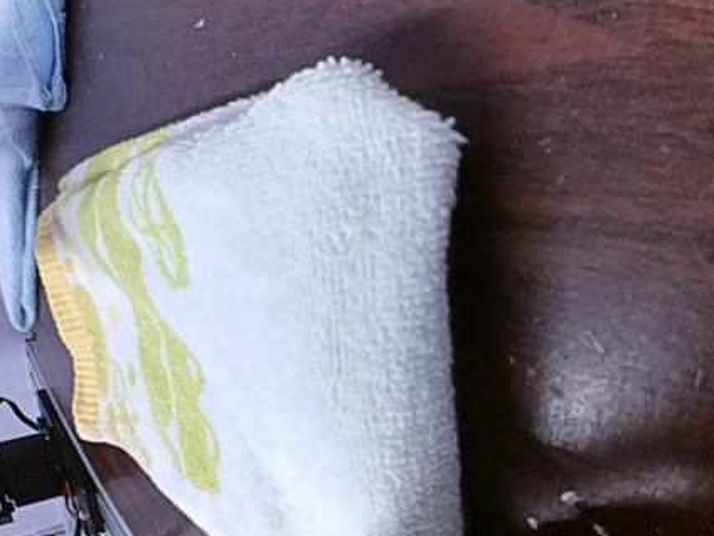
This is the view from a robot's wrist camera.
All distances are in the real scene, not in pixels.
Can you estimate how far the spot at x=9, y=235 is from the spot at x=120, y=14?
29.1 centimetres
Along the viewing direction, how far away is the spot at x=588, y=192?
7.4 centimetres
From this vantage point, how far off is the spot at x=100, y=14?
25.2 centimetres
